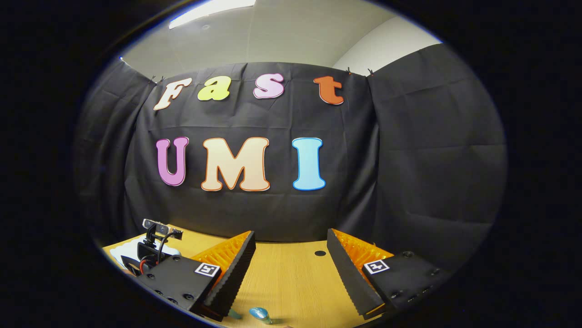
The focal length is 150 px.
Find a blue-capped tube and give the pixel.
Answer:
(258, 313)

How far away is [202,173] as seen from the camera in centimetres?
68.8

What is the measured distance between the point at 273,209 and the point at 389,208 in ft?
2.269

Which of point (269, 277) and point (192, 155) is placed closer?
point (269, 277)

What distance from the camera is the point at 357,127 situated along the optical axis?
32.47 inches

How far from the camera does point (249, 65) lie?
819mm

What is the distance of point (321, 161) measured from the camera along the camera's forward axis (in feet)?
2.610

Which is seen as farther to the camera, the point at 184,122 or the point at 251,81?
the point at 251,81

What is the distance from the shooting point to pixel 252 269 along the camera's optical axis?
0.465 m

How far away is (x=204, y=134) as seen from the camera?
2.348ft

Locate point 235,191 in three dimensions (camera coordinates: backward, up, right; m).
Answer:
(-0.711, -0.139, -0.290)

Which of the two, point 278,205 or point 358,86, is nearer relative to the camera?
point 278,205

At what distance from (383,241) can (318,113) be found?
1.029 meters

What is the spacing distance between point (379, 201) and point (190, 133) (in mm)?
1261

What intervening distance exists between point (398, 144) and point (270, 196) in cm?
80.8

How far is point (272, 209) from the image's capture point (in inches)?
28.98

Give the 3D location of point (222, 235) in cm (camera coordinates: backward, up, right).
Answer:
(-69.2, -43.8, -39.5)

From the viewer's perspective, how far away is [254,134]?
76.5 cm
